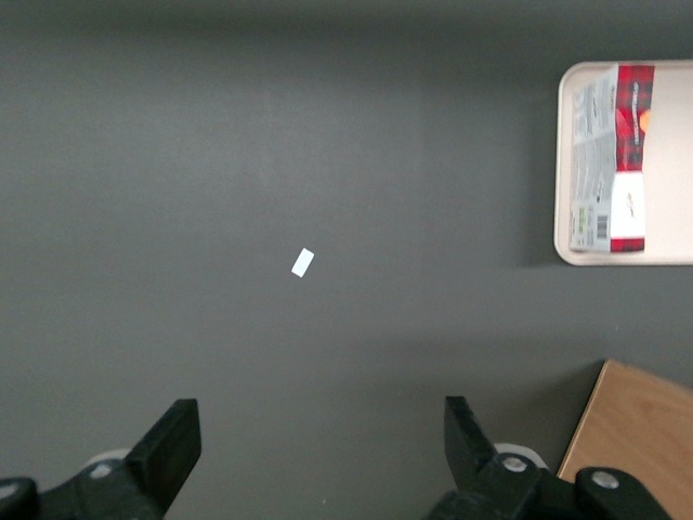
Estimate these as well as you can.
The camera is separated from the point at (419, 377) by 0.596 m.
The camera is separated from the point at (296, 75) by 0.562 m.
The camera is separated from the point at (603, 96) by 0.490 m.
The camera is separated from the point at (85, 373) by 0.603 m.
